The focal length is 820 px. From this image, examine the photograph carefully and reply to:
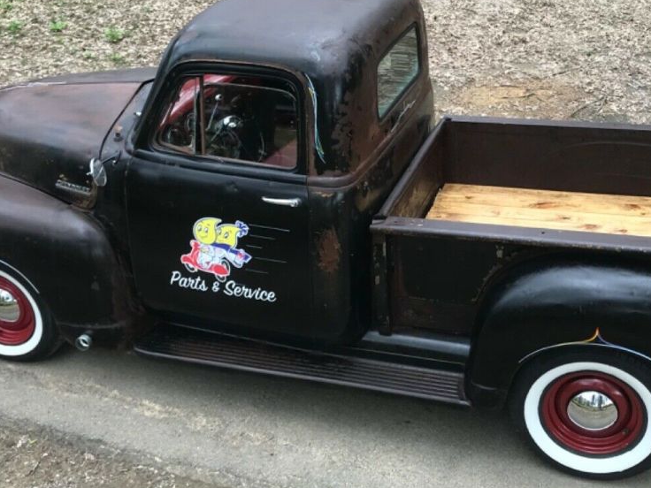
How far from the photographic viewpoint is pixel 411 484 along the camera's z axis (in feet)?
12.3

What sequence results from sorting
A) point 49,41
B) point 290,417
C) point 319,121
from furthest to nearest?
point 49,41 → point 290,417 → point 319,121

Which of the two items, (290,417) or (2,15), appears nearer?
(290,417)

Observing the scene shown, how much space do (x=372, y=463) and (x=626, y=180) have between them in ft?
6.84

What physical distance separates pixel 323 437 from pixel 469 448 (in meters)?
0.71

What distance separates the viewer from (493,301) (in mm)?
3528

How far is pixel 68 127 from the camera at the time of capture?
4450 mm

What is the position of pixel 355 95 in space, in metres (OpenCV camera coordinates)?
(0.13, -0.66, 3.61)

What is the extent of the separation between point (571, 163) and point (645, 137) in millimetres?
425

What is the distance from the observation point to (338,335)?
389 cm

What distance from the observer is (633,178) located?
445 centimetres

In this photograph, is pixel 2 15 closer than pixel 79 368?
No

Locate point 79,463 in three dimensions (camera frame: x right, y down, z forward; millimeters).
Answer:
(-1144, 1025, 4039)

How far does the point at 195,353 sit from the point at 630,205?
95.9 inches

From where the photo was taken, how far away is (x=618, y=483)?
368 centimetres

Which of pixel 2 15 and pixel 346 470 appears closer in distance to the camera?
pixel 346 470

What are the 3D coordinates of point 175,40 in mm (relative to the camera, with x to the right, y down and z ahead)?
(-693, -948, 3857)

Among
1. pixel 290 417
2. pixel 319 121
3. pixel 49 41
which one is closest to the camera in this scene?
pixel 319 121

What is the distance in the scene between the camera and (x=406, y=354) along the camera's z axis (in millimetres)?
3921

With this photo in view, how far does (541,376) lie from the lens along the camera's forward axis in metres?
3.55

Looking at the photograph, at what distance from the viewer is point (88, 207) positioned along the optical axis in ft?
13.9

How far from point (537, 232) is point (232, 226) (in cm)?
138

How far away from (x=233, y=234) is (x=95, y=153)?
3.02 feet
